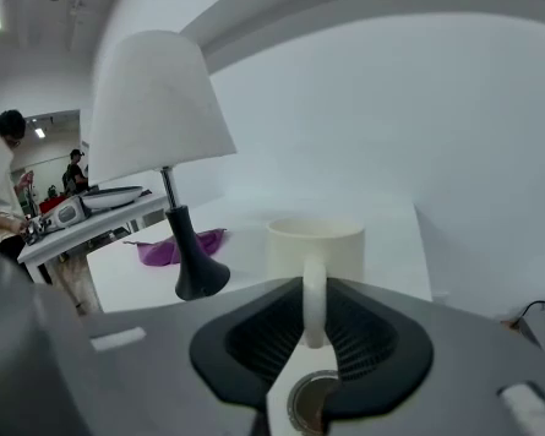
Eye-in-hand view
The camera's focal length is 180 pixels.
Q: Checking: how far is the cup located at (314, 244) from my camera right now? Tell me briefly.
A: Close to 4.6 inches.
Q: At what distance from the camera does the handle located at (311, 312) appear? Tell me briefly.
A: It's about 4.2 inches away.
Q: Tell me which of point (439, 189) and point (153, 139) is more distant from the lens. Tell me briefly.
A: Point (439, 189) is the farther one.
Q: what depth is point (442, 56) at
Tell me briefly.
A: 8.3 inches or so.
